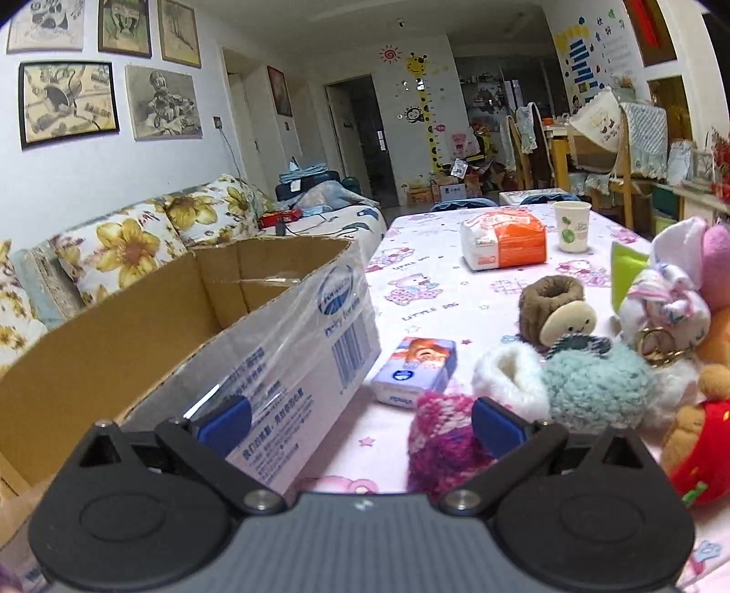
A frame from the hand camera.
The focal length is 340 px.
<question>camera to point column 357, row 289 distance pls
Use cm.</question>
<answer>The camera sees point column 357, row 289 at a depth of 21.8 cm.</answer>
<question>Give me the range from the camera to point column 261, row 451. Use cm.</question>
<answer>The depth at point column 261, row 451 is 14.6 cm.</answer>
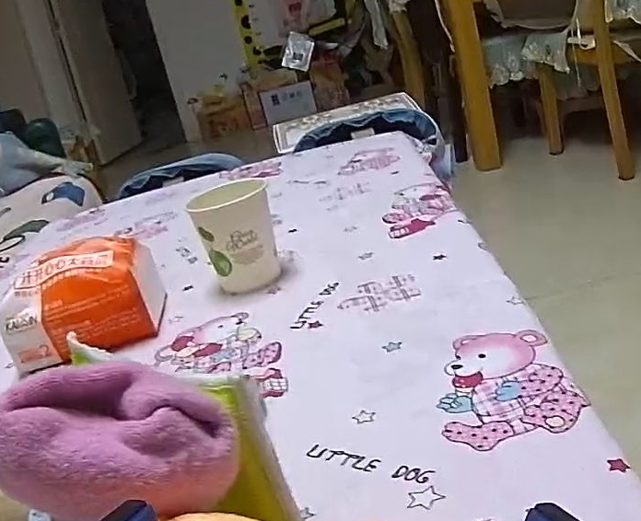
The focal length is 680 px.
<question>camera to point column 194, row 114 distance pls
Use cm.</question>
<answer>The camera sees point column 194, row 114 at a depth of 384.3 cm.</answer>
<question>Give me the range from the camera to point column 413, row 65. Use cm.</question>
<answer>The depth at point column 413, row 65 is 237.5 cm.</answer>
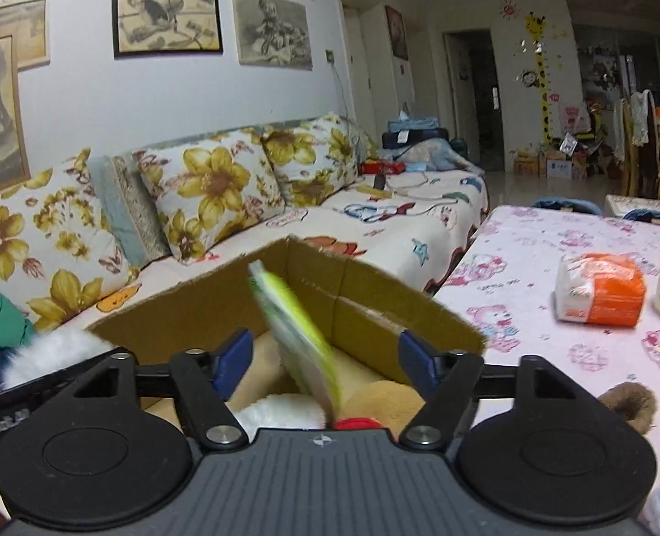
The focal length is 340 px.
<question>camera to point column 468, row 187 distance pls
Use cm.</question>
<answer>The camera sees point column 468, row 187 at a depth of 137.7 cm.</answer>
<question>Give me the range from the camera to point column 469, row 92. Use cm.</question>
<answer>The depth at point column 469, row 92 is 343.6 cm.</answer>
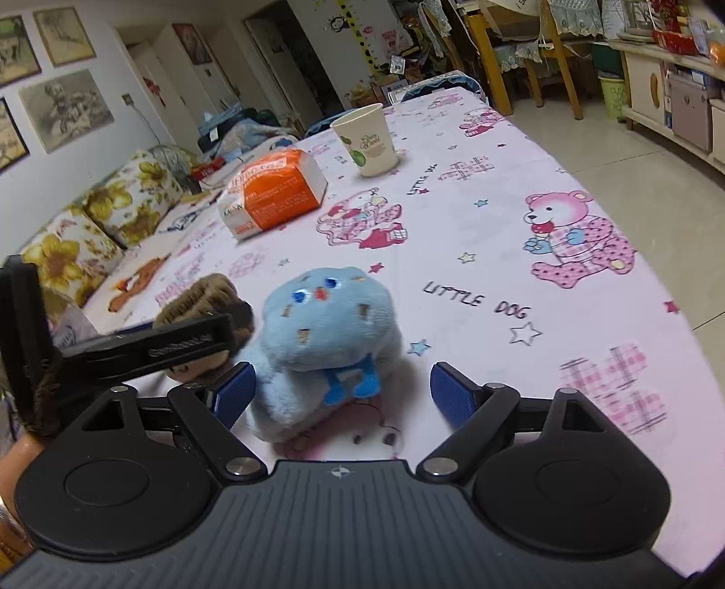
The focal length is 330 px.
<question>camera to point column 528, row 129 distance pls
Use cm.</question>
<answer>The camera sees point column 528, row 129 at a depth of 137.9 cm.</answer>
<question>Give me the range from the camera to point column 619, row 205. Use cm.</question>
<answer>The depth at point column 619, row 205 is 78.2 cm.</answer>
